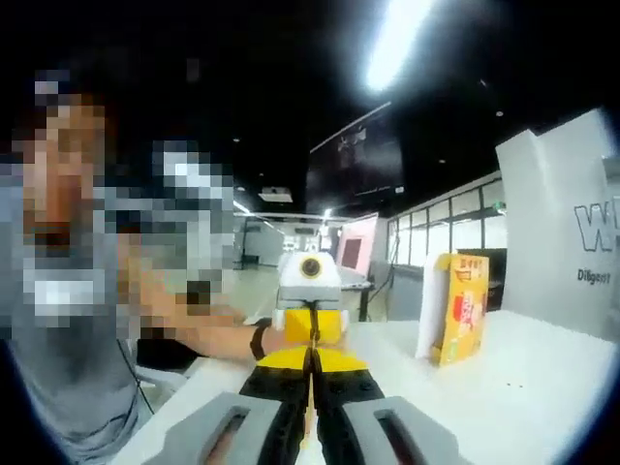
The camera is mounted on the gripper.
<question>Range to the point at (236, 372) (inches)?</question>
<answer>That's 12 in.</answer>
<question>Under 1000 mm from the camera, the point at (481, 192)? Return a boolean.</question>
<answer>False</answer>
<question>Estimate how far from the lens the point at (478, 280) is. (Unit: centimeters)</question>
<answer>Depth: 36 cm.</answer>
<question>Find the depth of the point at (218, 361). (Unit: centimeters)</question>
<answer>It's about 34 cm away.</answer>
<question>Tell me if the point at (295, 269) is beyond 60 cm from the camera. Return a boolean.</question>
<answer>False</answer>
